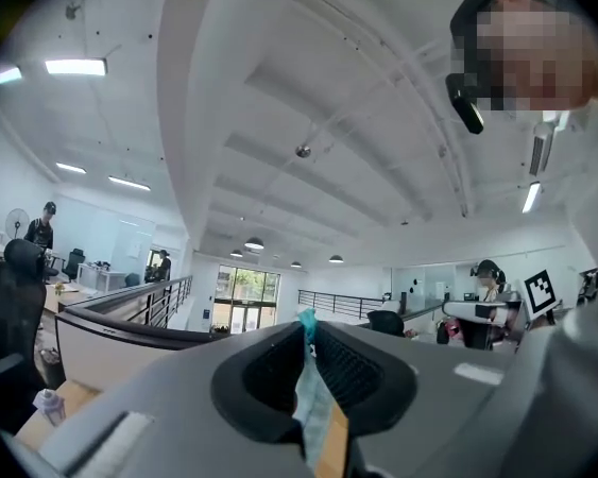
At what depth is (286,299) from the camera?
303.76 inches

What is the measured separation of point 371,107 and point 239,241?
286.99 inches

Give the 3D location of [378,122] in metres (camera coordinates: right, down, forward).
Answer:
(1.206, -1.829, 2.002)

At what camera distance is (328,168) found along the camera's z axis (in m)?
3.370

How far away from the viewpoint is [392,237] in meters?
5.263

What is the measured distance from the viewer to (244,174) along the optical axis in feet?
12.523

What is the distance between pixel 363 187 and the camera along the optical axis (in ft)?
12.474

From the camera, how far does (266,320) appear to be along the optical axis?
7890 millimetres

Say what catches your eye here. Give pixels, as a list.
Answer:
- pouch (311, 402)

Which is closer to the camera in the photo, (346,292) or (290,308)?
(346,292)

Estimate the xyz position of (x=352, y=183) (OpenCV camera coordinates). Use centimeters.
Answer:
(130.5, -140.0, 373.3)

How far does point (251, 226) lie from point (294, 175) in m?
3.557

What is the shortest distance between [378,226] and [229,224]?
19.658 feet

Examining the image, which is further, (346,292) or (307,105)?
(346,292)

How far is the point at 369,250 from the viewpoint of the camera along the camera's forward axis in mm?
5892

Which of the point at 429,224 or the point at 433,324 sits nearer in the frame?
the point at 433,324

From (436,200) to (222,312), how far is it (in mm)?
9479

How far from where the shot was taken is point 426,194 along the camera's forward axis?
131.41 inches
